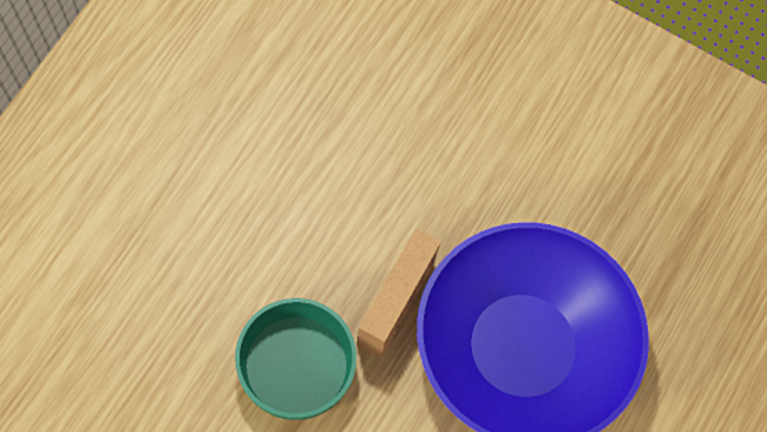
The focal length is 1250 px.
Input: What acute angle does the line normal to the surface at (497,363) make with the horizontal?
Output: About 90°.
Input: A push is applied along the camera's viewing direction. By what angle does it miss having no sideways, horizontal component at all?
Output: About 19°.
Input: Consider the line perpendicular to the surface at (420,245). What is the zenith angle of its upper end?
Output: About 0°.
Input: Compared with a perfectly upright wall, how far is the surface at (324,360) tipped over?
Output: About 90°.
